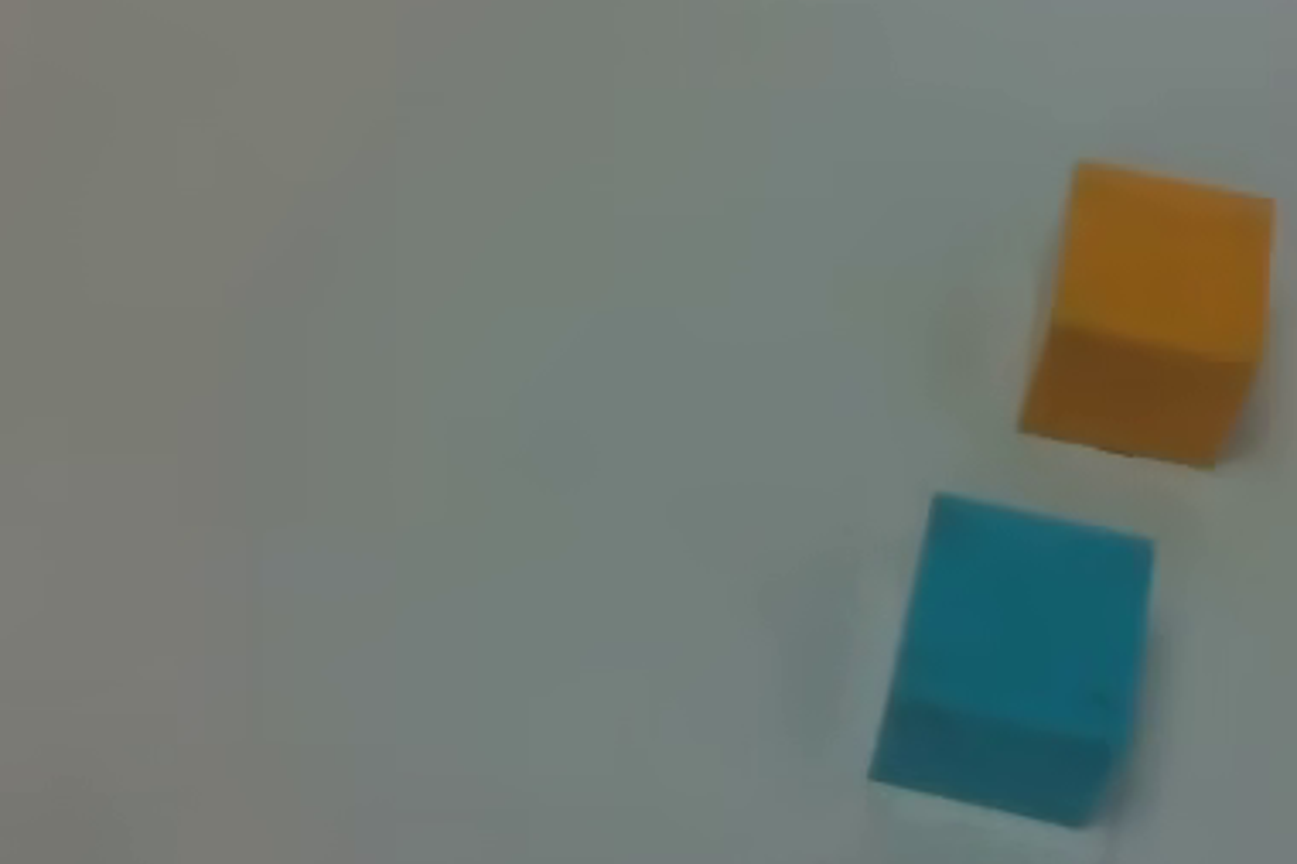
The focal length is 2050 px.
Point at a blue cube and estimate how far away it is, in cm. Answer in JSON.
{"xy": [1012, 650], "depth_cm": 34.7}
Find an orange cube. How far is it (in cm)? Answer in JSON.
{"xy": [1148, 312], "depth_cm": 38.4}
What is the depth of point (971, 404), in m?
0.42
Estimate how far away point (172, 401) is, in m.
0.40
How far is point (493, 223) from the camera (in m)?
0.43
